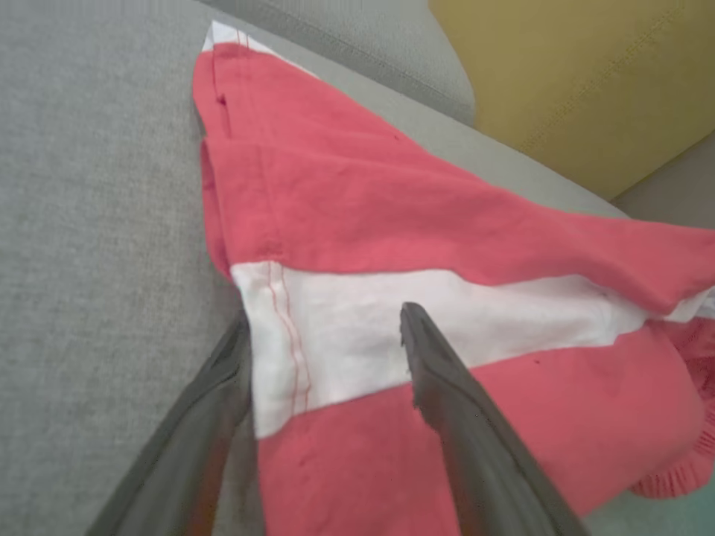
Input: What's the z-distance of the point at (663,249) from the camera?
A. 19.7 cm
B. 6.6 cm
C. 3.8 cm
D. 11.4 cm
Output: A
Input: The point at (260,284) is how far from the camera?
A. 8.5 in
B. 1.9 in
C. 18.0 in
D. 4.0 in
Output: D
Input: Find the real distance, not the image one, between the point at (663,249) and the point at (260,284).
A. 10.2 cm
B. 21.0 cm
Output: B
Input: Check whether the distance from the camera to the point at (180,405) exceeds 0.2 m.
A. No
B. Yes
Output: A
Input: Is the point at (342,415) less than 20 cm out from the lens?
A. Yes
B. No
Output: A
